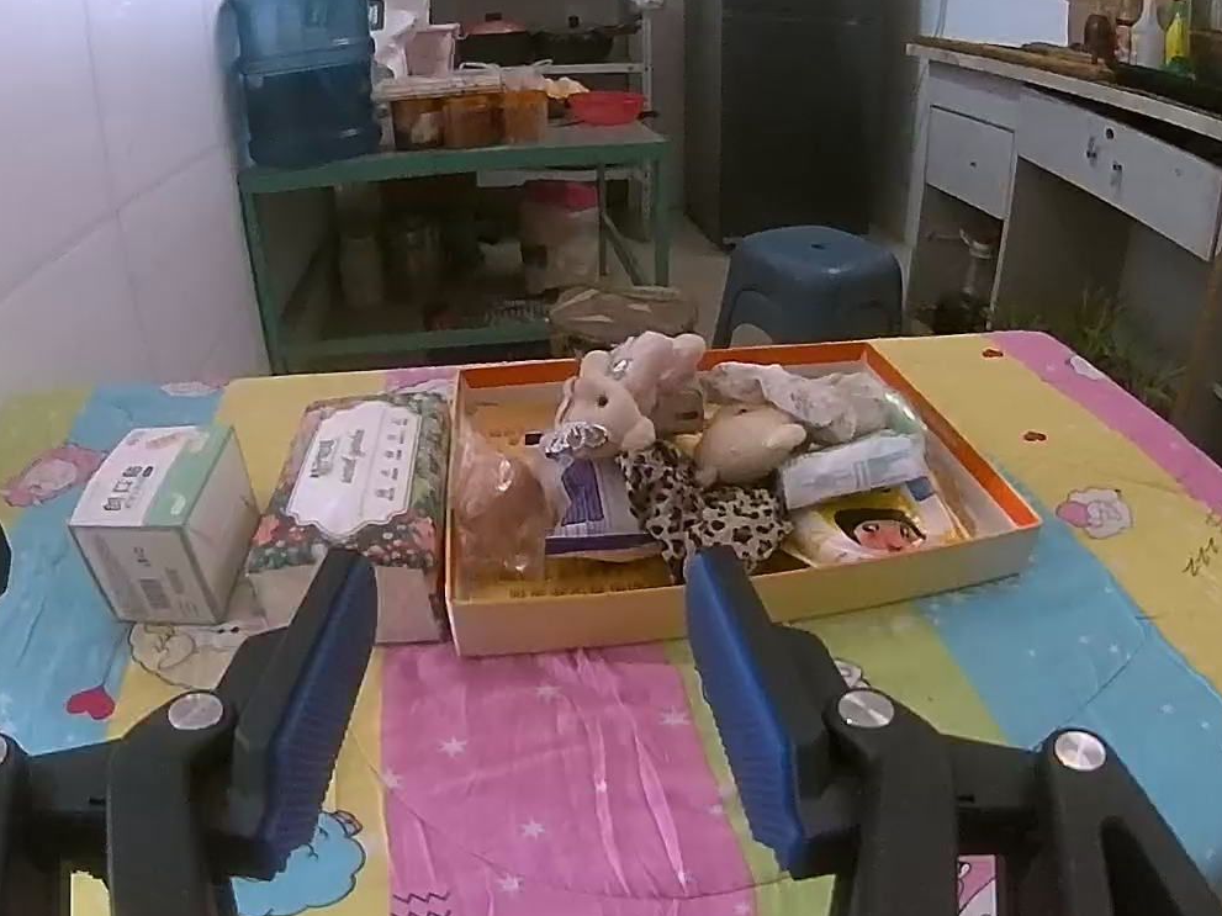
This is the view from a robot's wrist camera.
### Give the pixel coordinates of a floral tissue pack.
(361, 490)

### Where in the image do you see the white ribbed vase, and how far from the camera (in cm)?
White ribbed vase not found

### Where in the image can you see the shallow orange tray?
(978, 477)

